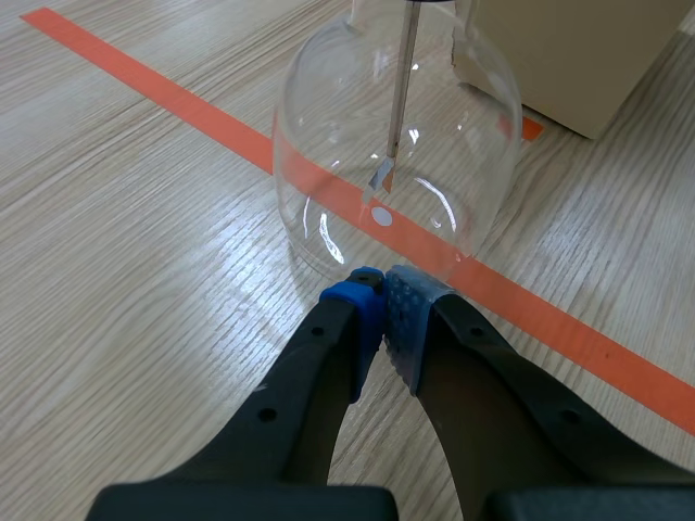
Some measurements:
Could you estimate how far the spot at (464, 350) is from the camera (centimeters)? Roughly is fine. Don't use digits.

Ten centimetres

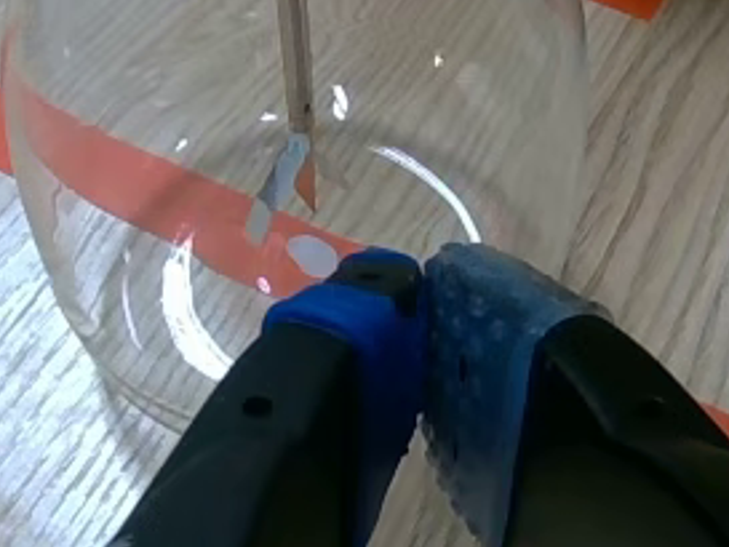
Could you estimate how far the foil leaves at (292, 174) is from the camera (centimeters)? Roughly is fine. Don't use digits.

Fourteen centimetres

